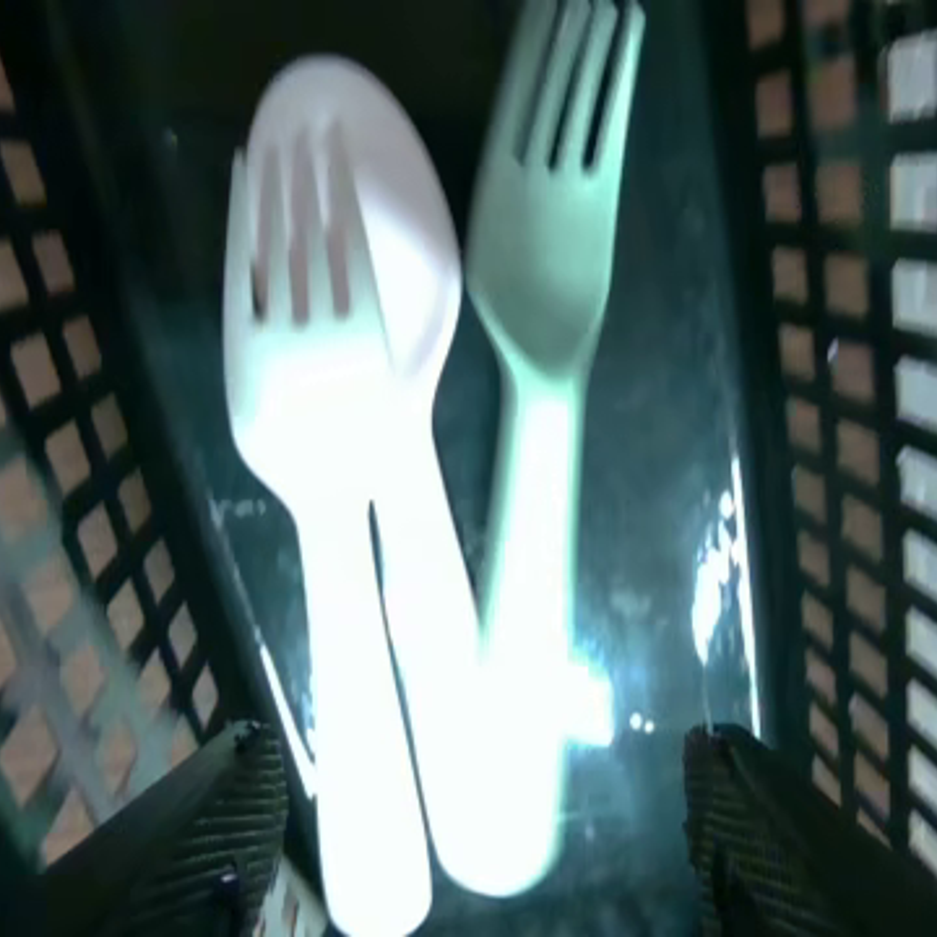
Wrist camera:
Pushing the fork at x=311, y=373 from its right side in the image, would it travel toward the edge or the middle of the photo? The edge
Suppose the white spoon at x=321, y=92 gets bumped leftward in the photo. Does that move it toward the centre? No
